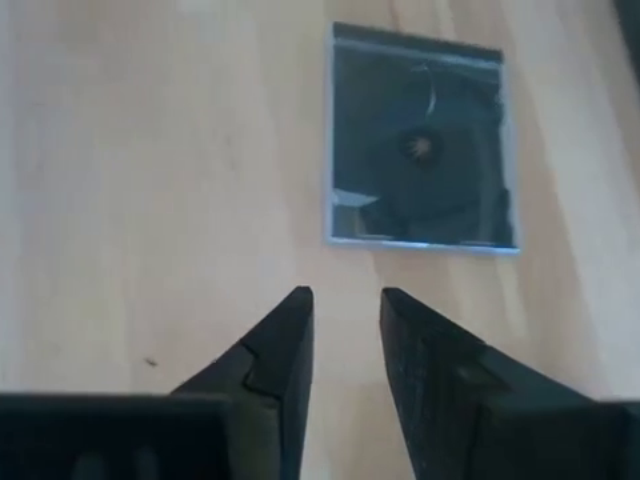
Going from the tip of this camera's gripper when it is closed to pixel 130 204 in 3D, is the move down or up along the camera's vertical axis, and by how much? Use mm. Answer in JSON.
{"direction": "up", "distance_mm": 38}

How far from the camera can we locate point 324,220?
259mm

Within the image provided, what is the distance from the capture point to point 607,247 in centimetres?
30.9

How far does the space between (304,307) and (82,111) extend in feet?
0.688

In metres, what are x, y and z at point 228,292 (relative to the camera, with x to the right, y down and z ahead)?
(-0.050, 0.029, 0.237)

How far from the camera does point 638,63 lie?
34.5 centimetres

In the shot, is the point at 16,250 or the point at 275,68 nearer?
the point at 16,250

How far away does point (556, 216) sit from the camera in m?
0.302

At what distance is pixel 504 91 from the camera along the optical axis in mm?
307

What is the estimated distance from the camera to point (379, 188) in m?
0.268

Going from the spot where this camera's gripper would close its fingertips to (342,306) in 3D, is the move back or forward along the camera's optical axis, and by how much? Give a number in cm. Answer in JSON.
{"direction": "forward", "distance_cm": 14.3}

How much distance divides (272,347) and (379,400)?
0.639 ft

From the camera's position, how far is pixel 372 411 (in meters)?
0.246

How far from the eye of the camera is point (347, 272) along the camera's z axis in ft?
0.843

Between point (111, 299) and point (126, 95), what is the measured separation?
4.54 inches

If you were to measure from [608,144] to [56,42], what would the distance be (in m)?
0.374

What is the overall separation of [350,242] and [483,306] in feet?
0.311

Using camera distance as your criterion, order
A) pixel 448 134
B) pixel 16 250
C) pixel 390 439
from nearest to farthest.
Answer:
pixel 16 250, pixel 390 439, pixel 448 134

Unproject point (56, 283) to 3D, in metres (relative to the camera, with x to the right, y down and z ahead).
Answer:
(-0.135, 0.022, 0.215)

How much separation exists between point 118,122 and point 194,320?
0.390ft

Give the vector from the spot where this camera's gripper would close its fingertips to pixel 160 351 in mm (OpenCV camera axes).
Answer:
(-89, 39, 113)

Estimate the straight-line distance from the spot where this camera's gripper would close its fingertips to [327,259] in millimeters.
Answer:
146

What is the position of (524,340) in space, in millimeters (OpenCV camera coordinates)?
(129, 63, 278)

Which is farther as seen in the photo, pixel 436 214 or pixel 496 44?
pixel 496 44

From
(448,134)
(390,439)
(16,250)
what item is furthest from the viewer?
(448,134)

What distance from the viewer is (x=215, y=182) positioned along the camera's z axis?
9.69 inches

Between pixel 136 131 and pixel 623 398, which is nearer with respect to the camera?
pixel 136 131
